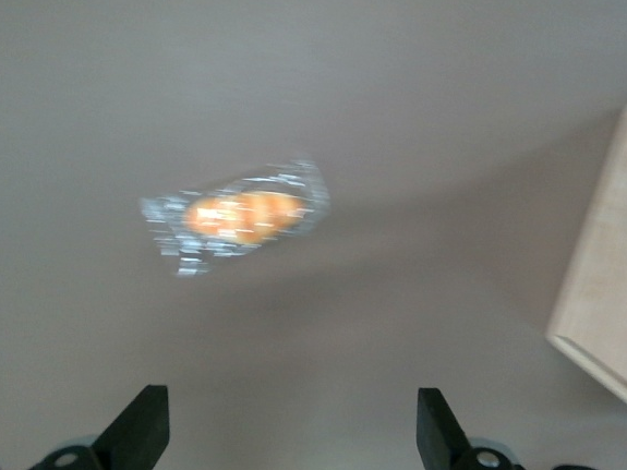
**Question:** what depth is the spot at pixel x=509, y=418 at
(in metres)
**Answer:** 0.639 meters

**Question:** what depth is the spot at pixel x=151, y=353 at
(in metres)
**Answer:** 0.556 meters

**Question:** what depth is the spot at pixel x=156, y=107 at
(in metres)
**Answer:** 0.482 meters

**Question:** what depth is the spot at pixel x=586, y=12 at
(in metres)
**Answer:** 0.502 meters

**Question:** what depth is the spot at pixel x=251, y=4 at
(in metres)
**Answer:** 0.465 meters

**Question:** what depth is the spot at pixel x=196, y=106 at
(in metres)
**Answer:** 0.486 meters

